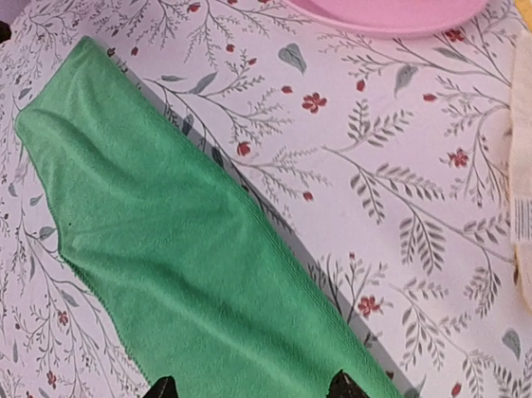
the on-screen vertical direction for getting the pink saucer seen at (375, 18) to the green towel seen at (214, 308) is down
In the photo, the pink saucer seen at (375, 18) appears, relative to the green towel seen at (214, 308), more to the right.
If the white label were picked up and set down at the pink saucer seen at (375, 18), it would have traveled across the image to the left.
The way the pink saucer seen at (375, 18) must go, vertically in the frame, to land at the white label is down.
